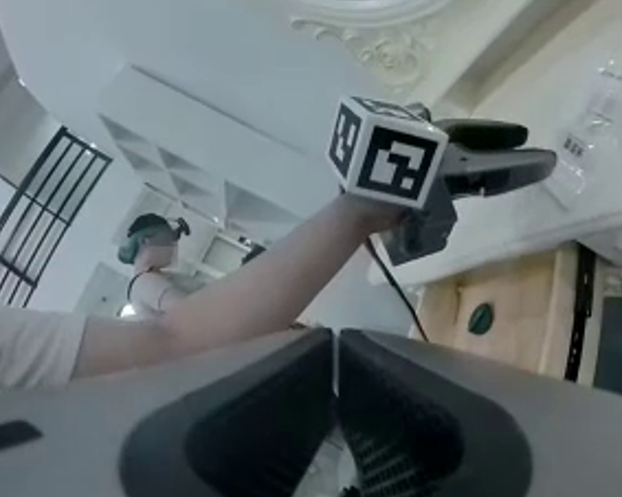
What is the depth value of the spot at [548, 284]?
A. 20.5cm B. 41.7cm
B
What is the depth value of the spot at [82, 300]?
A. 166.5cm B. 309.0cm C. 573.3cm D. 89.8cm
B
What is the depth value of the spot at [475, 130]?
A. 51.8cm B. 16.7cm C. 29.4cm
C
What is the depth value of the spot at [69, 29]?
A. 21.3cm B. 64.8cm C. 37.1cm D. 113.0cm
D
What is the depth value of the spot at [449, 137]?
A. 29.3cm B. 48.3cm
A
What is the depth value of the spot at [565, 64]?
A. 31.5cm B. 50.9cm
A
